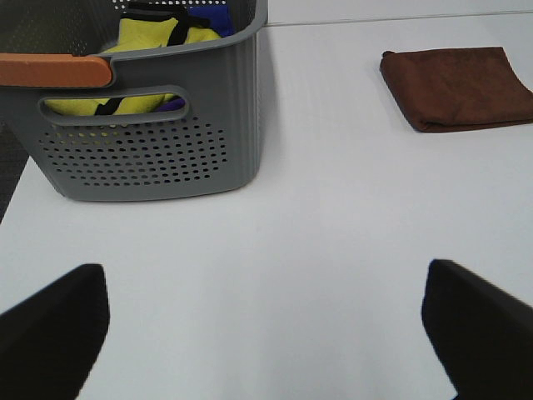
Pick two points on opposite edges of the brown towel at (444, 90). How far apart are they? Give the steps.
Real size ≈ 16.0 cm
Edge pixels: (393, 93), (523, 86)
Size in pixels = √((523 - 393)² + (93 - 86)²) = 130 px
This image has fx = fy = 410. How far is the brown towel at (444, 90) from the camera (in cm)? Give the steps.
Distance = focal length × real size / size in pixels = 410 × 16.0 / 130 = 50.5 cm
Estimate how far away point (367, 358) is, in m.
0.331
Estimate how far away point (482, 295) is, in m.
0.095
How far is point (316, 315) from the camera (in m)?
0.354
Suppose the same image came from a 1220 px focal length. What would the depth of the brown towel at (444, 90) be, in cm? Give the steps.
Distance = focal length × real size / size in pixels = 1220 × 16.0 / 130 = 150.2 cm
